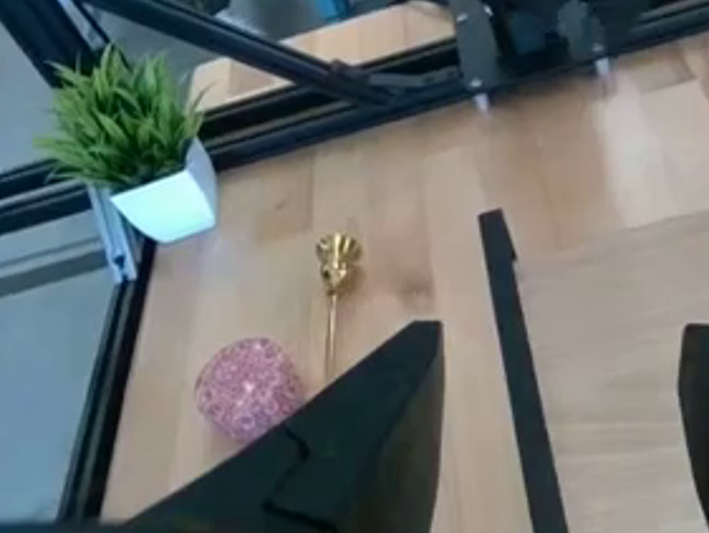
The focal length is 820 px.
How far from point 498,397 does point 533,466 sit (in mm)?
235

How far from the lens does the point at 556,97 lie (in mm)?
668

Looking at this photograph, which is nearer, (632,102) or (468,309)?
(468,309)

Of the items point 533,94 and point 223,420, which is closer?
point 223,420

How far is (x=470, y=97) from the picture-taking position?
0.706 metres

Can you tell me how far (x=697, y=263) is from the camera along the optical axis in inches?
13.28

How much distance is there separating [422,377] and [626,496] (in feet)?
0.755

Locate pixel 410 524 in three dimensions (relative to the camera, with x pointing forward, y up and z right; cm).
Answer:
(8.6, -2.6, 0.6)

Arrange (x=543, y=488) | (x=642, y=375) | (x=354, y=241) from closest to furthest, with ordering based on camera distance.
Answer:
(x=543, y=488) → (x=642, y=375) → (x=354, y=241)

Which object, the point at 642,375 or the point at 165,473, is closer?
the point at 642,375

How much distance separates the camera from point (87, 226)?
2.737 ft

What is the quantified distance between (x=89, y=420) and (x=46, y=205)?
0.867 feet

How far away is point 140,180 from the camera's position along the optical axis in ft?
2.179

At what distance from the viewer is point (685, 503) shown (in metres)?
0.276

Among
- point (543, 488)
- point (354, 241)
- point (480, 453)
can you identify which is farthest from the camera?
point (354, 241)

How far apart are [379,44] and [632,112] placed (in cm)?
29.0

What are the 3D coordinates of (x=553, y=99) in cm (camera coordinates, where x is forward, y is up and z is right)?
(66.7, 14.0, 16.8)

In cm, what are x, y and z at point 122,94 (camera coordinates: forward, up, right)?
(63.6, 12.8, -16.8)

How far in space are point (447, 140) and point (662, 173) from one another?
188mm

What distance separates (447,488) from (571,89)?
36.0cm

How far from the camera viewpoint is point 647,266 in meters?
0.346

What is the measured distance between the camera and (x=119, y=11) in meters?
0.654

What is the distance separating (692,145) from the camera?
0.578 metres
